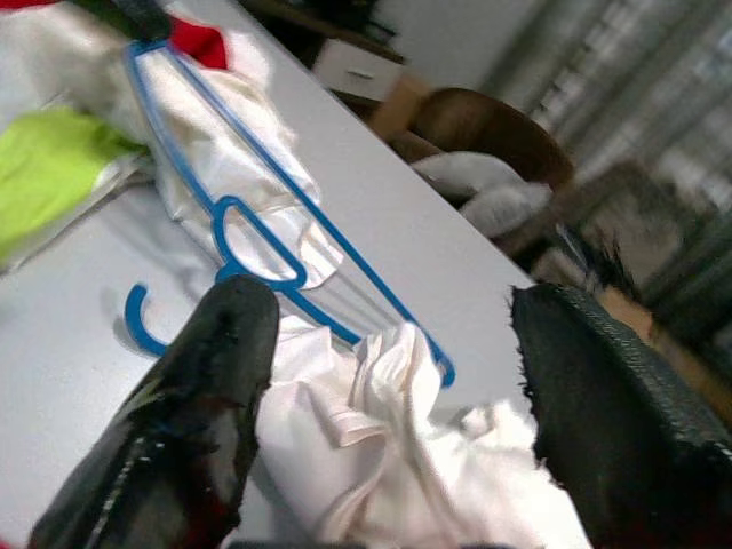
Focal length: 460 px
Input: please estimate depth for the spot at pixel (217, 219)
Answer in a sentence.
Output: The distance between the lens and the spot at pixel (217, 219) is 289mm.
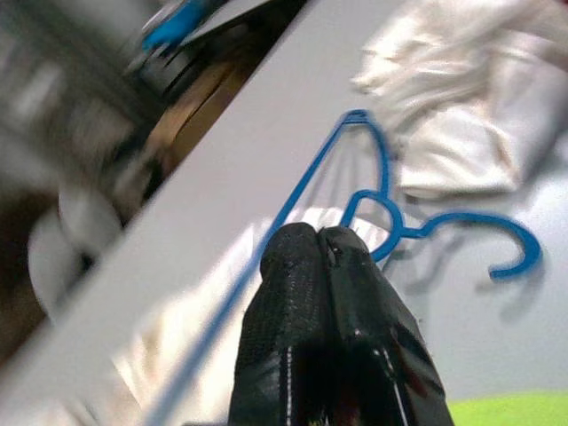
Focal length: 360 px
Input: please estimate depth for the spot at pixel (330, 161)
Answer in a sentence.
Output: The distance between the lens and the spot at pixel (330, 161) is 346mm.
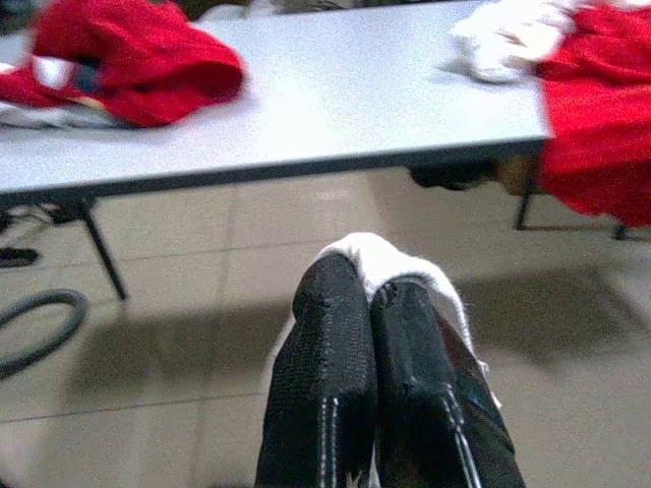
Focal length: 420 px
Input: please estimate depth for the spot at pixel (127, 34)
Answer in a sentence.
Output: The distance between the lens and the spot at pixel (127, 34) is 384mm.
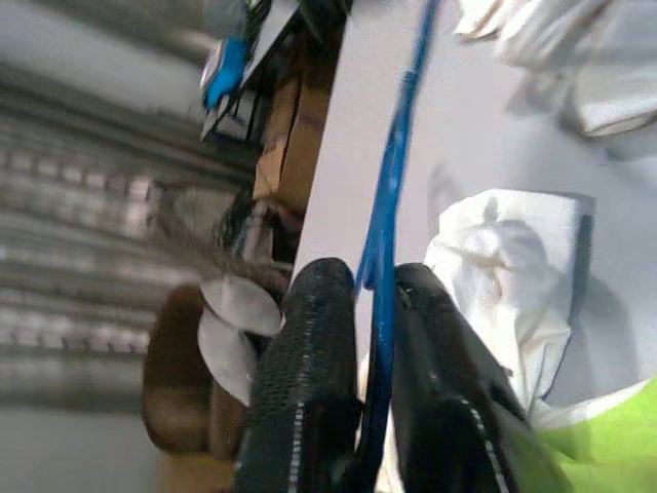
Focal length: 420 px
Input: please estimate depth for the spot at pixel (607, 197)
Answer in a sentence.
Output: The distance between the lens and the spot at pixel (607, 197) is 227mm.
